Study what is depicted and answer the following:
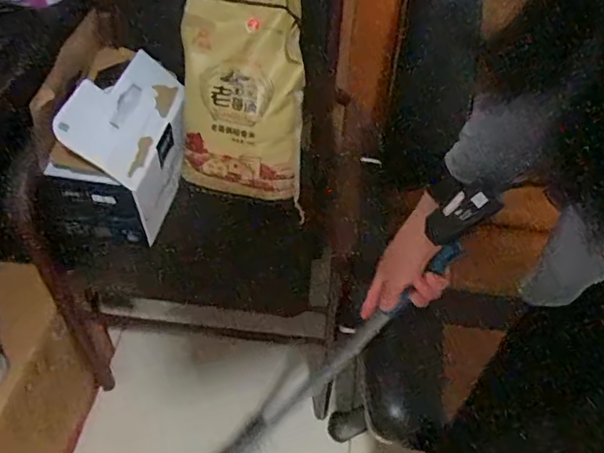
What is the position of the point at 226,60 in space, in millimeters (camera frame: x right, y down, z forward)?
(-136, -302, 929)

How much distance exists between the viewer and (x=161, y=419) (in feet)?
4.445

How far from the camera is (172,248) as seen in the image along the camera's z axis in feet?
3.359

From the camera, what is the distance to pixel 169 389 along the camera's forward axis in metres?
1.405

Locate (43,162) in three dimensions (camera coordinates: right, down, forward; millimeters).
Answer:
(-424, -108, 868)

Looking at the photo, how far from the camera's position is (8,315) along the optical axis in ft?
3.118

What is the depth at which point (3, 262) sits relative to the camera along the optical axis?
915 mm

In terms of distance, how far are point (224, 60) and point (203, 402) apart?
2.950 feet

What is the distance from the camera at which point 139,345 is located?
1432 mm

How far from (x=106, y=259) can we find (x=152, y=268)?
8.6cm

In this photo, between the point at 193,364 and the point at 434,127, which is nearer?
the point at 434,127

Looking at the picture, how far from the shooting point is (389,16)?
1.013 meters

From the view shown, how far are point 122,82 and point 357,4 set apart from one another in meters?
0.463

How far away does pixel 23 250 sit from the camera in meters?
0.928

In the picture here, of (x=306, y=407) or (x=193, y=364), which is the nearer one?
(x=306, y=407)

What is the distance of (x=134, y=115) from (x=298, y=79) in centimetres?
30.0

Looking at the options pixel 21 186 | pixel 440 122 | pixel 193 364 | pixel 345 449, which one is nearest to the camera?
pixel 21 186

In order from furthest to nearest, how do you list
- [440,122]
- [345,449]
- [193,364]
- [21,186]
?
[193,364] > [345,449] > [440,122] > [21,186]

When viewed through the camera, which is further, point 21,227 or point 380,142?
point 380,142

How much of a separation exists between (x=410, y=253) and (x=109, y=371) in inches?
41.49

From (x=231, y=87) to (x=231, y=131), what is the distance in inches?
3.07

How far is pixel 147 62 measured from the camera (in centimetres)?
99.7

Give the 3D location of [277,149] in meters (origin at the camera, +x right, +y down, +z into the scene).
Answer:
(-0.045, -0.145, 0.963)
